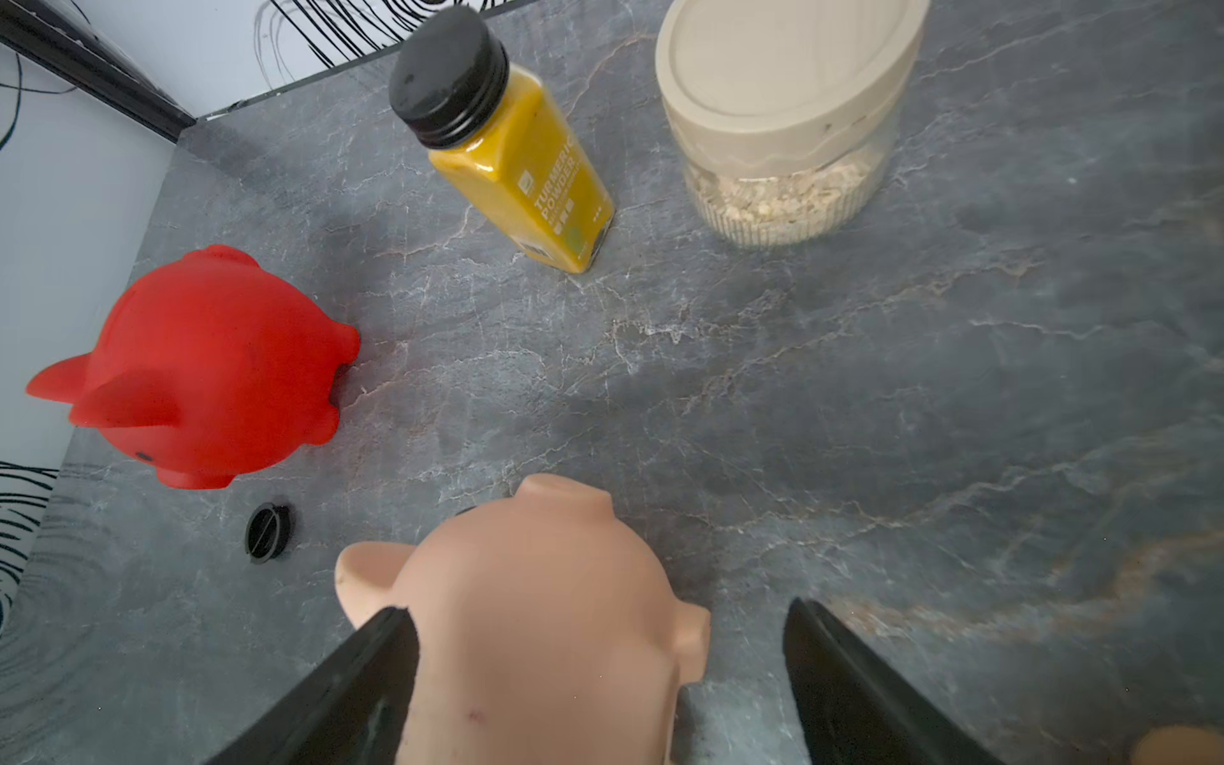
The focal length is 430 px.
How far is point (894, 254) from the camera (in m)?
0.172
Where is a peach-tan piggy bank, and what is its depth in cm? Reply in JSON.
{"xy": [563, 644], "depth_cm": 10.7}
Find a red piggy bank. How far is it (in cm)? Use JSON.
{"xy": [201, 384], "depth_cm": 20.9}
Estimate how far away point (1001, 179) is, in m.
0.163
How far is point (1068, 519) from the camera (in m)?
0.135
